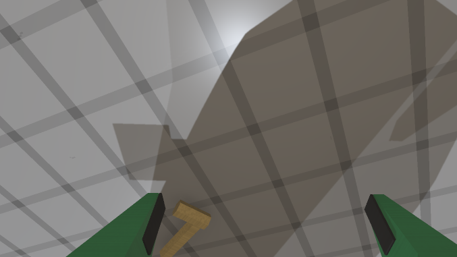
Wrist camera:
From the fingertips, how far forward (along the gripper axis) is the point at (366, 1) in m? A rough figure will do. 0.02
Fingertips to the hex key: how far in m? A rough figure will do. 0.06
Exercise: find the lateral displacement from the fingertips to the point at (366, 1). Report lengths in m. A rough figure will do. Positive means right. 0.04
